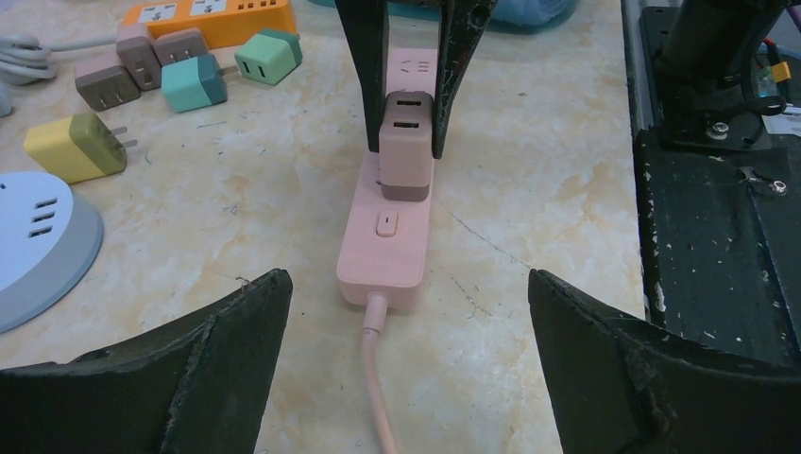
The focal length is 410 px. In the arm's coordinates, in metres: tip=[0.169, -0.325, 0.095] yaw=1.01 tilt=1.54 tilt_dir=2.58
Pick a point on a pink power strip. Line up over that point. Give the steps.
Pink power strip: pixel (384, 243)
Where the gripper would land: (421, 362)
Gap right in the picture ≈ -0.015 m
Gap up in the picture ≈ 0.047 m
Picture right, in the arm's axes = (cos(yaw), sin(yaw)) = (cos(1.01), sin(1.01)) = (0.532, 0.847)
Picture up, in the arm's axes = (-sin(yaw), cos(yaw)) = (-0.847, 0.532)
Move = gap right * picture right + gap up * picture up = -0.015 * (0.532, 0.847) + 0.047 * (-0.847, 0.532) = (-0.048, 0.012) m
New position = tip + move = (0.169, -0.325) + (-0.048, 0.012) = (0.121, -0.313) m
Distance to move = sqrt((-0.048)^2 + 0.012^2) = 0.049 m
Lined up to begin with (within 0.02 m)? 0.049 >= 0.02, so no
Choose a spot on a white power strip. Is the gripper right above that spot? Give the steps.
White power strip: pixel (51, 222)
Where the gripper would land: (421, 362)
Gap right in the picture ≈ -0.220 m
Gap up in the picture ≈ 0.076 m
Picture right, in the arm's axes = (cos(yaw), sin(yaw)) = (cos(1.01), sin(1.01)) = (0.532, 0.847)
Picture up, in the arm's axes = (-sin(yaw), cos(yaw)) = (-0.847, 0.532)
Move = gap right * picture right + gap up * picture up = -0.220 * (0.532, 0.847) + 0.076 * (-0.847, 0.532) = (-0.181, -0.146) m
New position = tip + move = (0.169, -0.325) + (-0.181, -0.146) = (-0.012, -0.471) m
Distance to move = sqrt((-0.181)^2 + (-0.146)^2) = 0.233 m
Lined up (within 0.02 m)? 0.233 >= 0.02, so no
